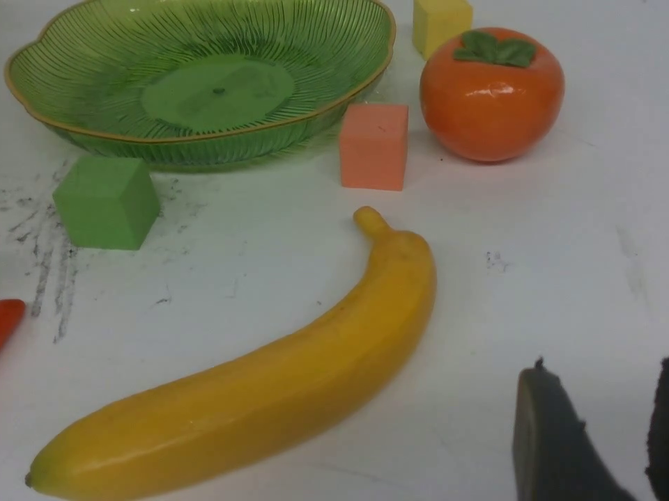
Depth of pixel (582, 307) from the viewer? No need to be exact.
281mm
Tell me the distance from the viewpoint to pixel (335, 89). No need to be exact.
428mm
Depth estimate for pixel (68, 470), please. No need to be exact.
213mm
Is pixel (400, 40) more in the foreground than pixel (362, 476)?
no
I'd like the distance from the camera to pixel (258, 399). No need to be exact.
221mm
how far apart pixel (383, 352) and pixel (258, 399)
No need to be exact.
50mm
